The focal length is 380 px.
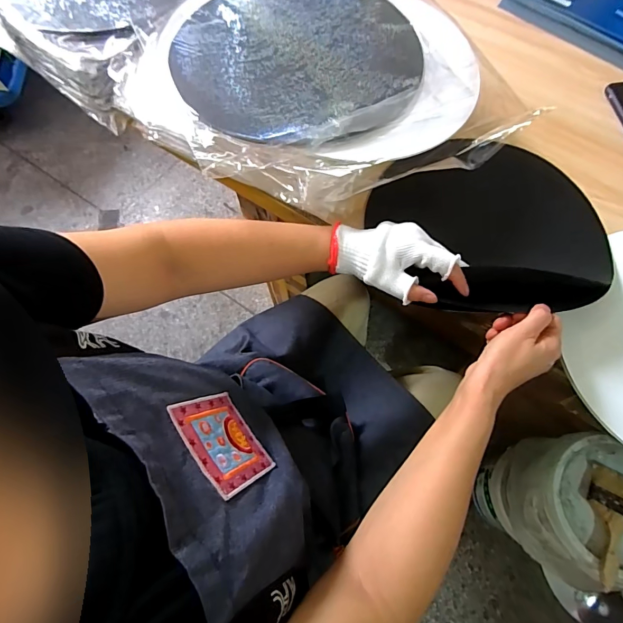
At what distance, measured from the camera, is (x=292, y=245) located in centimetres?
42.5

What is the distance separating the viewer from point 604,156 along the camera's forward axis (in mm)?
530

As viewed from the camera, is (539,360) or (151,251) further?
(151,251)

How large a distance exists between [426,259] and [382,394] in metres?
0.28

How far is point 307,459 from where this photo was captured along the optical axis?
0.47 metres

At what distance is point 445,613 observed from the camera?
967mm

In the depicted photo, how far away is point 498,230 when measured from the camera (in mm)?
527

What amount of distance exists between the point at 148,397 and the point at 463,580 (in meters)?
1.12

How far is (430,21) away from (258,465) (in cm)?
57.7

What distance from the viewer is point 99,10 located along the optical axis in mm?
538

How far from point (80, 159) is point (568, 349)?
1.79 metres

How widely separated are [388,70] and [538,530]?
2.668 ft

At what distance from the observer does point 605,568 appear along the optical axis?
60.3cm

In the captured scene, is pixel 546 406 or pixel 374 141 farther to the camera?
pixel 546 406

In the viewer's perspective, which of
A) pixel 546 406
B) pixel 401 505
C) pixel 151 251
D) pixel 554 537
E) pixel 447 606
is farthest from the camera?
pixel 447 606

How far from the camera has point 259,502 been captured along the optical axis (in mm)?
287

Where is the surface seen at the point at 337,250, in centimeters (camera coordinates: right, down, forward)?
(3.1, -6.7, 42.9)

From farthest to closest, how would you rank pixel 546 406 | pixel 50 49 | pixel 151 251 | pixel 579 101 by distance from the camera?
1. pixel 546 406
2. pixel 579 101
3. pixel 50 49
4. pixel 151 251

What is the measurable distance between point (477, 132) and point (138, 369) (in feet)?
1.44

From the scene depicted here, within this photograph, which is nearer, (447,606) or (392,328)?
(447,606)

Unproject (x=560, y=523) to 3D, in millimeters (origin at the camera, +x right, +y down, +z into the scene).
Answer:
(456, 388, 656)

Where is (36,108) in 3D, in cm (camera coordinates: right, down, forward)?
(-109.1, -80.6, 164.8)

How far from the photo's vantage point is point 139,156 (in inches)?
64.06
